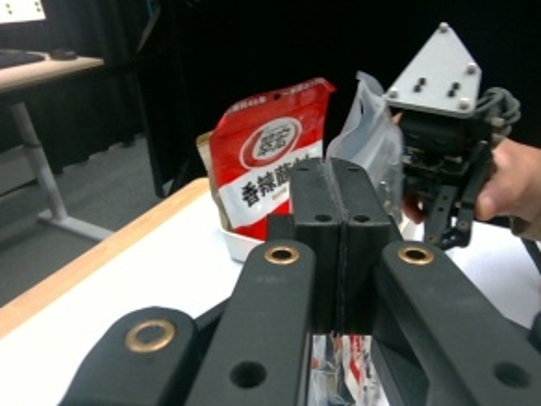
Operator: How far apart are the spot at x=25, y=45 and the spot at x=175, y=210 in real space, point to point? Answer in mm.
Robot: 1947 mm
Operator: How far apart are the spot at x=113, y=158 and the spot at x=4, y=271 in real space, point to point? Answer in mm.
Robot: 1114 mm
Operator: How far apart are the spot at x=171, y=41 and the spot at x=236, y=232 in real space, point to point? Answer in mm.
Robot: 1078 mm
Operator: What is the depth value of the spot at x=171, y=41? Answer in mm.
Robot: 1364 mm
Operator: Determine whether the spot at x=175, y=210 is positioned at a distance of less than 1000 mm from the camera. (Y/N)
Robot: Y
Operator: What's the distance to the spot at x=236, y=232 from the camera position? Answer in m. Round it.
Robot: 0.49 m
